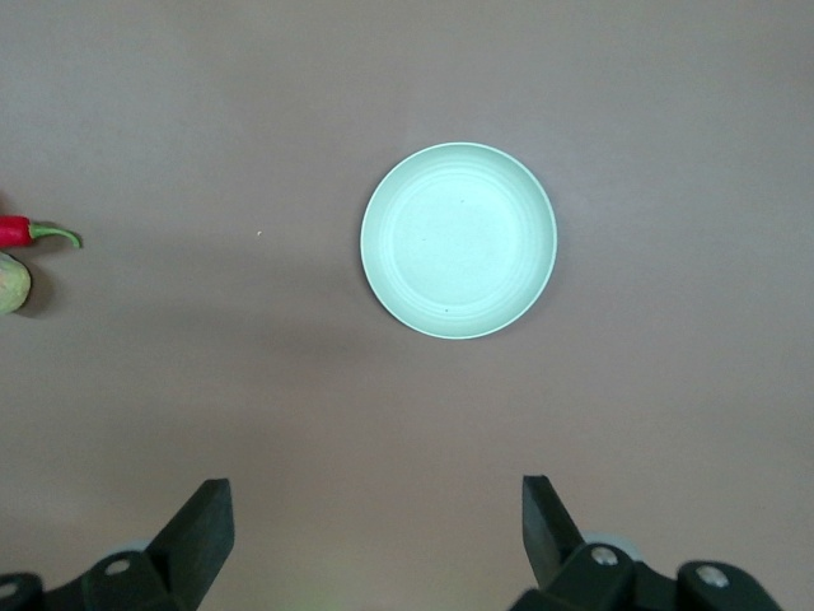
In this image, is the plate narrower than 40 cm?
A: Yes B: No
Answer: A
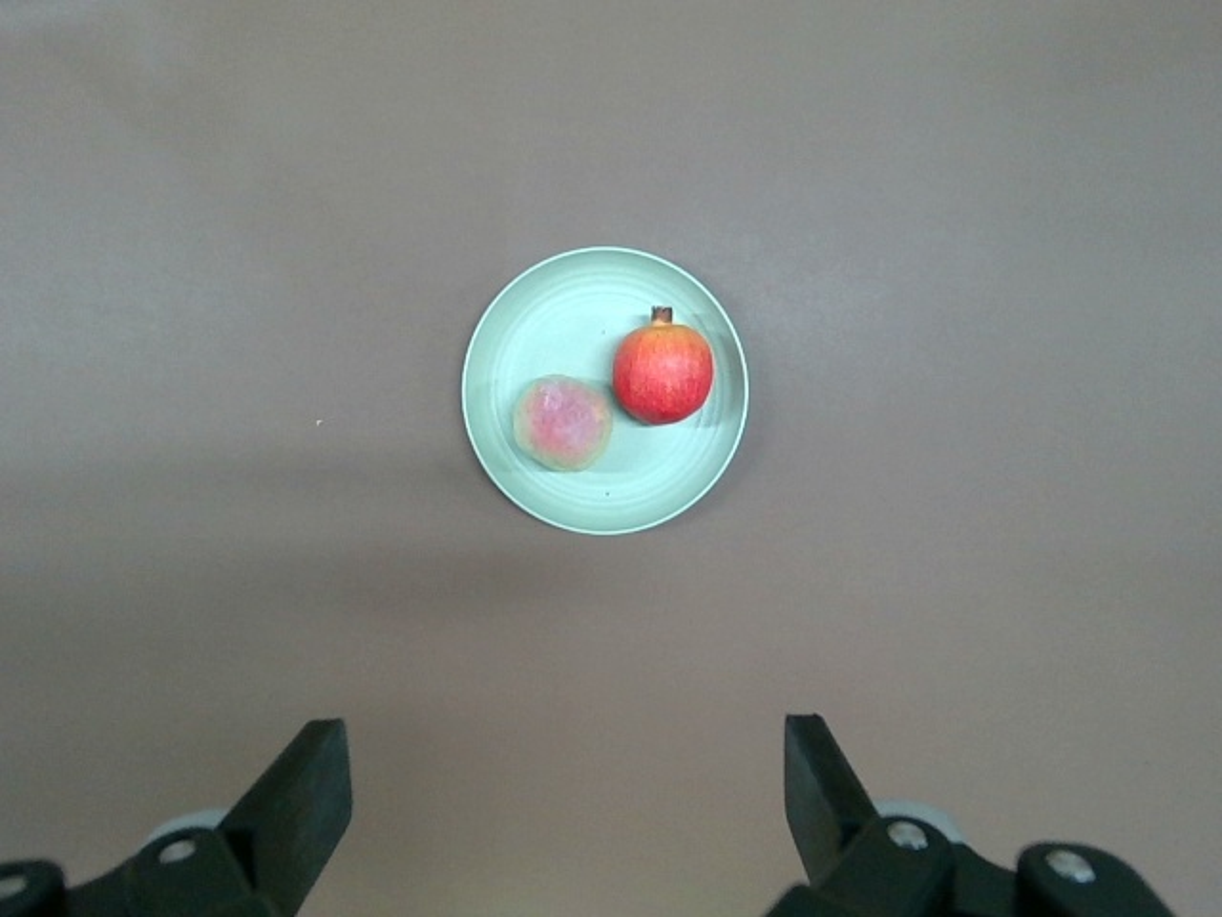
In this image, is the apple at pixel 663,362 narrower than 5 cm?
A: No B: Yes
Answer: A
